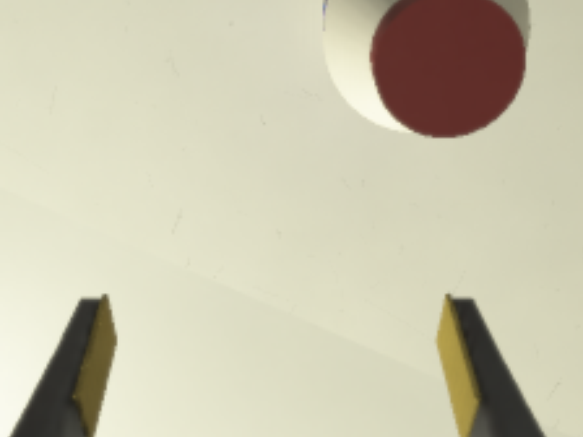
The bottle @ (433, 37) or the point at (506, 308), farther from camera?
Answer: The point at (506, 308) lies farther out.
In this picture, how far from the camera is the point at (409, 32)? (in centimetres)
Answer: 13.2 centimetres or so.
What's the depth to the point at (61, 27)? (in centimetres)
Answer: I'd estimate 24.6 centimetres.
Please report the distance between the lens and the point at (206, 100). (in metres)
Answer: Roughly 0.256 metres from the viewpoint.
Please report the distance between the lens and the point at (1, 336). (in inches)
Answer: It's about 12.3 inches away.
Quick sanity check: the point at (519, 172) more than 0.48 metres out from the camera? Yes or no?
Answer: no
